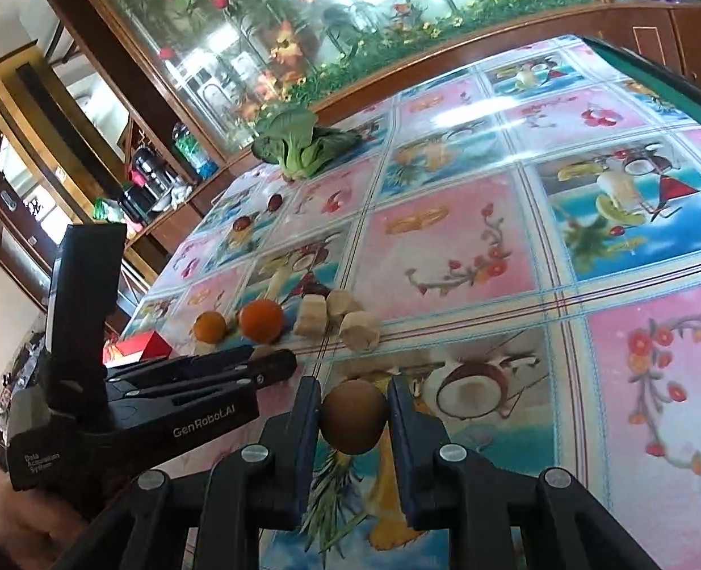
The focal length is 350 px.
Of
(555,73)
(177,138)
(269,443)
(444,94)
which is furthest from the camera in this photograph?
(177,138)

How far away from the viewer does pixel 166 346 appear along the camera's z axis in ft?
1.13

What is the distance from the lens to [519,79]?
0.37m

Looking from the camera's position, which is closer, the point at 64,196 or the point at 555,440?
the point at 555,440

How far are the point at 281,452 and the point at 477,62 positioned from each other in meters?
0.59

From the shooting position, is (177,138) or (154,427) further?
(177,138)

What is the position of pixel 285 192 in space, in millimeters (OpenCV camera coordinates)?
(-97, -138, 506)

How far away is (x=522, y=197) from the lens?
0.22m

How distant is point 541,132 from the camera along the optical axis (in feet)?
0.85

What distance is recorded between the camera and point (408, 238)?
25.2 centimetres

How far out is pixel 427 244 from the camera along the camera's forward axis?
23.6 centimetres

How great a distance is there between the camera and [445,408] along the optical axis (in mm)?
145

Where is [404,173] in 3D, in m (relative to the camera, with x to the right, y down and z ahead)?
(0.054, -0.111, 0.333)

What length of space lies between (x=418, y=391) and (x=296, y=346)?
0.10 m

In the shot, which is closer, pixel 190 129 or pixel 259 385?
pixel 259 385

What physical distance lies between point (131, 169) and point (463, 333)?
7.198 ft

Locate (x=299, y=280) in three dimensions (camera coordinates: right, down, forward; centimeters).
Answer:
(-4.3, -0.4, 29.6)

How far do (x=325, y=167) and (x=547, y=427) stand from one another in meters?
0.45

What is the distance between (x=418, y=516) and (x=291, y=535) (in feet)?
0.36

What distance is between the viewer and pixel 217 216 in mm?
632

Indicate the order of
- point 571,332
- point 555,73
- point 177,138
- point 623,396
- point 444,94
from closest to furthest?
point 623,396 < point 571,332 < point 555,73 < point 444,94 < point 177,138

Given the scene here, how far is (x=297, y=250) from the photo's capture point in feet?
1.10

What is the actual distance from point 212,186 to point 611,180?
1.62 meters
